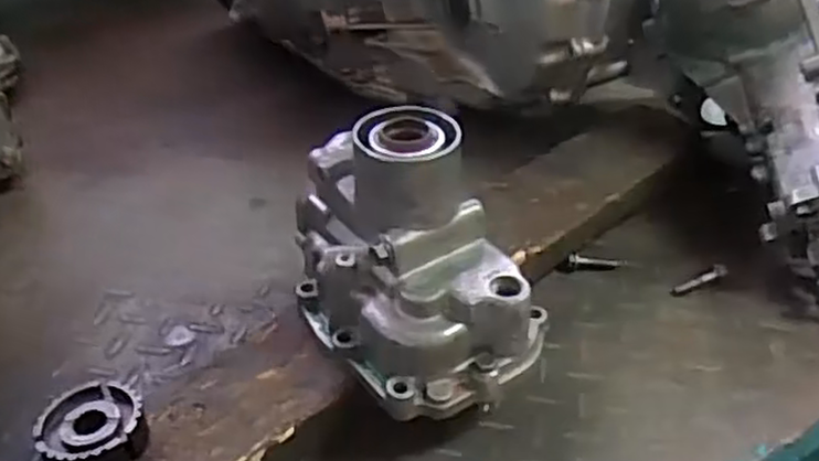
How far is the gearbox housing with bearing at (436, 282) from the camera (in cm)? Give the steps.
Edge pixels: (356, 121), (488, 408)
Real span: about 20.0 cm
Span in pixels = sqrt((488 - 356)^2 + (408 - 121)^2) = 316 px
Focal length: about 800 px
Distance from the camera = focal length * real span / span in pixels = 800 * 20.0 / 316 = 50.6 cm
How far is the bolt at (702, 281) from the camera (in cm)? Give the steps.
Edge pixels: (671, 294), (725, 266)
Real span: about 5.0 cm
Span in pixels = sqrt((725 - 671)^2 + (294 - 266)^2) = 61 px
Distance from the camera = focal length * real span / span in pixels = 800 * 5.0 / 61 = 65.6 cm
